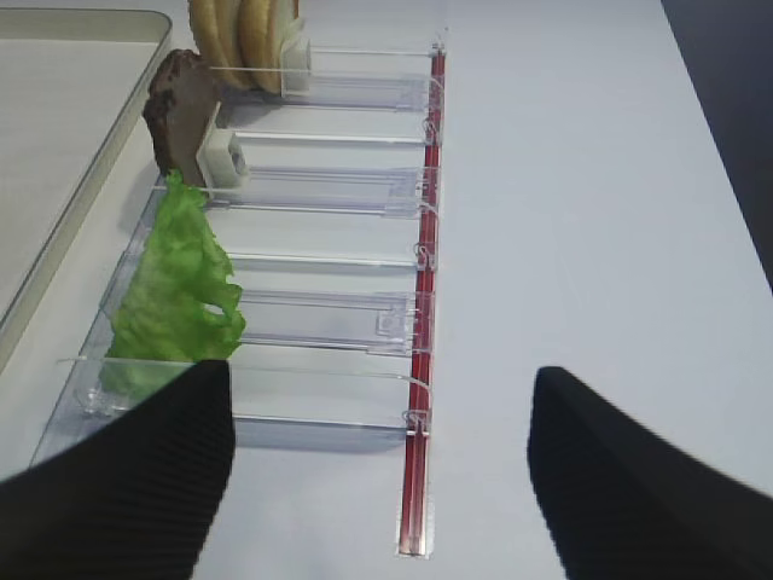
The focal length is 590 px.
[INFO] the red strip located at 419,363 from gripper fingertips: 8 inches
